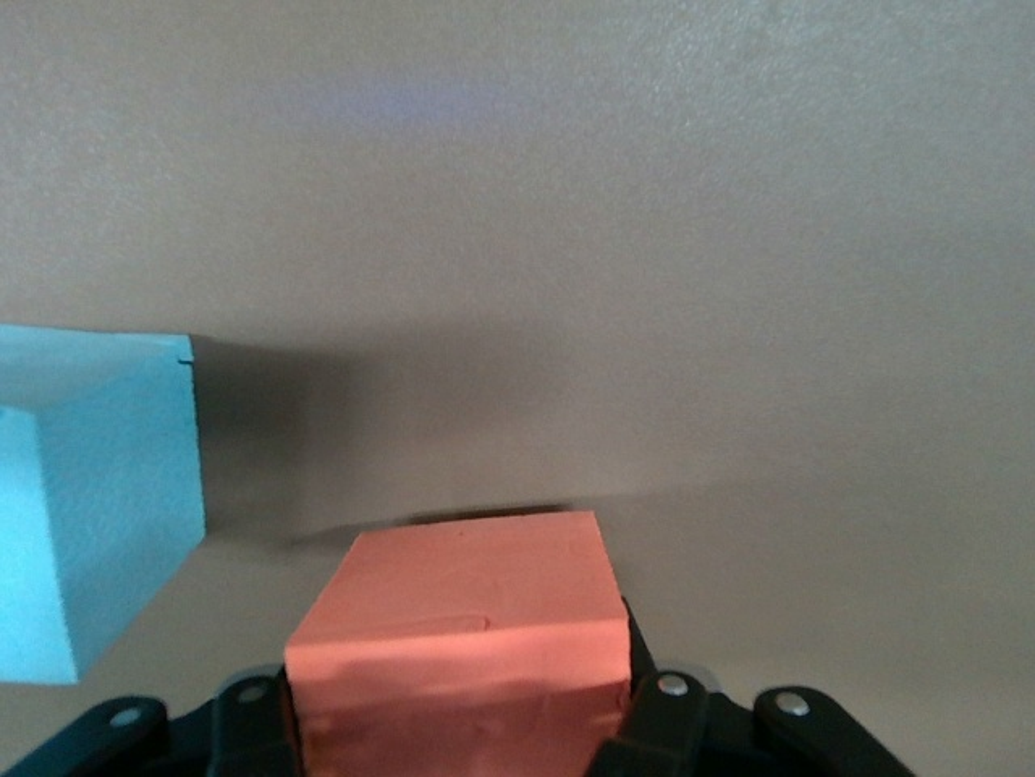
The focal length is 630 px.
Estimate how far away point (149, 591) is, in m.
0.147
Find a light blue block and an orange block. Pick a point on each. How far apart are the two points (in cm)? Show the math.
Light blue block: pixel (102, 510), depth ≈ 12.7 cm
Orange block: pixel (461, 648), depth ≈ 10.5 cm
Offset across the image ≈ 7.8 cm
Depth offset = 12.7 - 10.5 = 2.2 cm
Distance = sqrt(offset across the image^2 + depth offset^2) = sqrt(7.8^2 + 2.2^2) = 8.1 cm
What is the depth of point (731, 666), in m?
0.192
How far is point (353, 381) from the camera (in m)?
0.164
